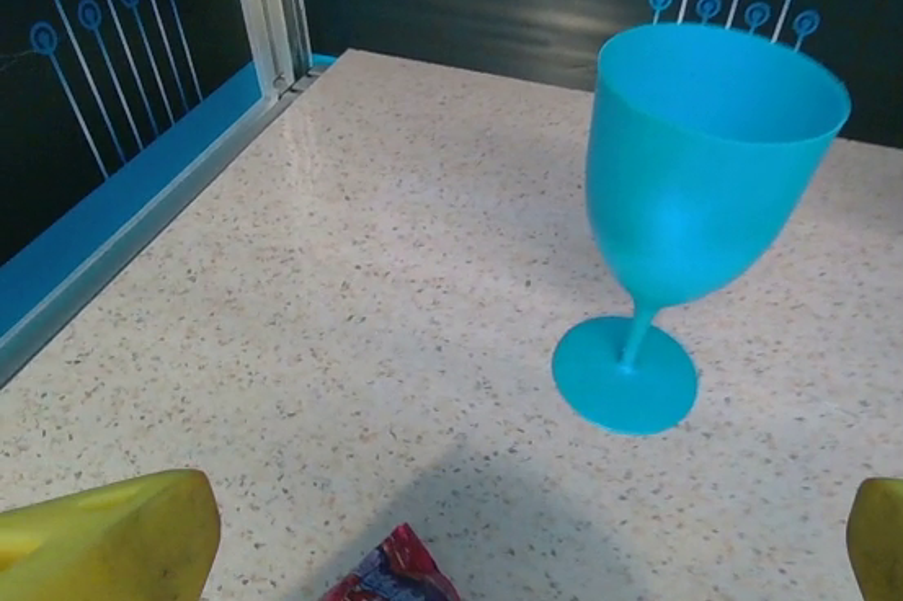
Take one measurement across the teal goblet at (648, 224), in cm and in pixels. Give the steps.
Physical span ≈ 18.2 cm
Edge pixels: (560, 389), (751, 33)
Apparent span = √((751 − 560)² + (389 − 33)²) = 404 px
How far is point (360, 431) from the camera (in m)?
0.294
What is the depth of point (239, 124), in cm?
51.3
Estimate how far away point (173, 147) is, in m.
0.477
